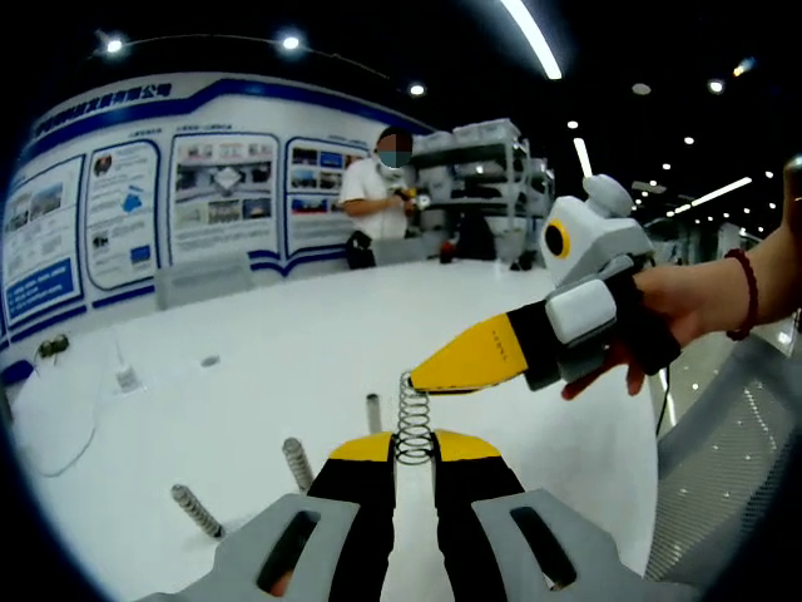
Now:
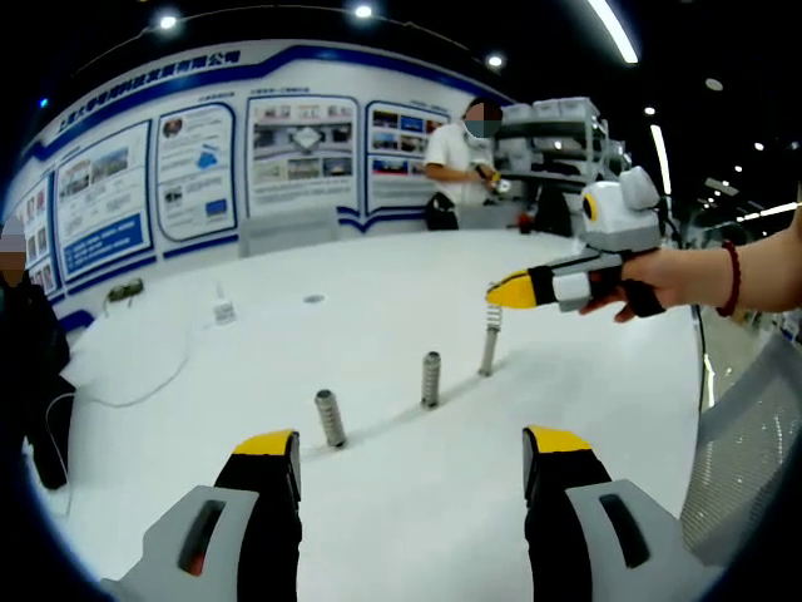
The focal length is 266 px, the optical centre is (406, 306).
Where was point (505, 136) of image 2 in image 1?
[425, 165]
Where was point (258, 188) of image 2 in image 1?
[180, 234]
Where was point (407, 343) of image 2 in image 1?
[296, 411]
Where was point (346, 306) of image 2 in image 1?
[241, 368]
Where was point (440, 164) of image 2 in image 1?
[361, 199]
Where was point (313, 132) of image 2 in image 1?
[234, 172]
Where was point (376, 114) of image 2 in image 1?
[296, 151]
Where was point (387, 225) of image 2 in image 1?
[308, 266]
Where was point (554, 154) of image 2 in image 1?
[476, 179]
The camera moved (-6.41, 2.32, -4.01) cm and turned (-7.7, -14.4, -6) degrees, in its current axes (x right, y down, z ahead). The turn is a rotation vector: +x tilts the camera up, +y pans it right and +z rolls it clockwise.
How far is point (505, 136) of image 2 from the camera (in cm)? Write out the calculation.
Match in image 1: (425, 165)
Lens distortion: too large to triangulate
Depth by eye ≈ 247.8 cm
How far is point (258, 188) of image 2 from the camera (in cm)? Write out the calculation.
Match in image 1: (180, 234)
Lens distortion: too large to triangulate
Depth by eye ≈ 168.4 cm
